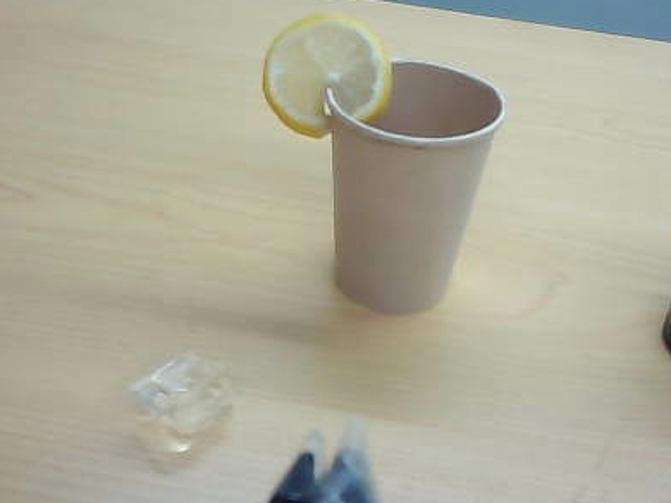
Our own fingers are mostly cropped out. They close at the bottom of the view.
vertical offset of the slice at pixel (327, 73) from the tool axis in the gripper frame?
down 3.8 centimetres
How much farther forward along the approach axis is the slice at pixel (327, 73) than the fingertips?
~23.1 centimetres
